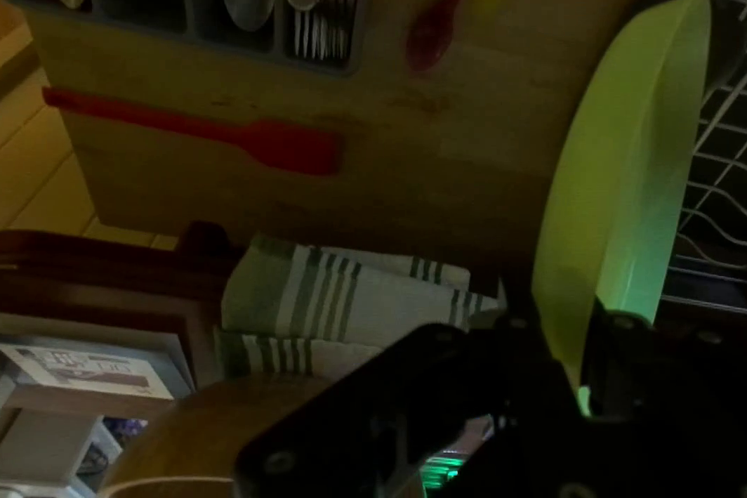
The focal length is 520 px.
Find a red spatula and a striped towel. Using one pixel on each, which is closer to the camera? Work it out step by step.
Red spatula: pixel (286, 142), depth ≈ 49.6 cm
Striped towel: pixel (342, 295), depth ≈ 43.9 cm
Compare the depths: 43.9 < 49.6
Closer to the camera: striped towel
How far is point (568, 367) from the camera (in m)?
0.141
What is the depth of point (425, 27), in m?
0.414
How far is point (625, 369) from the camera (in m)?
0.105
